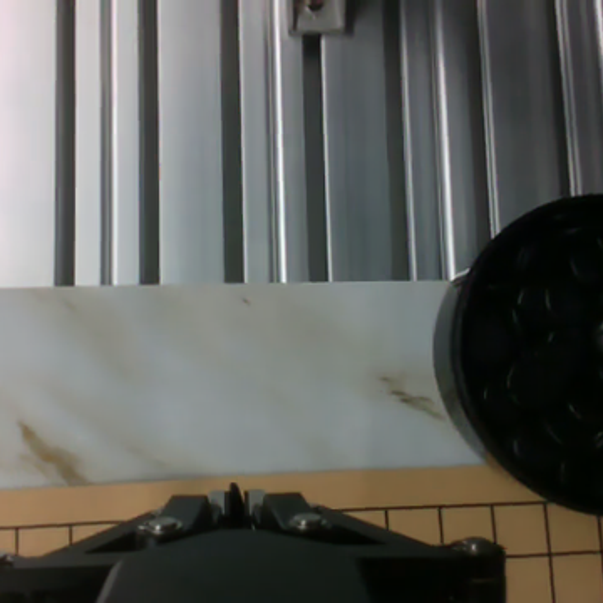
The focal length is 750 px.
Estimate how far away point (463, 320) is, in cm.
30.6
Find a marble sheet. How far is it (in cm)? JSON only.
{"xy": [15, 387], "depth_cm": 34.5}
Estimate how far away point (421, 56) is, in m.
0.37
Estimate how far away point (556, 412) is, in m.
0.31
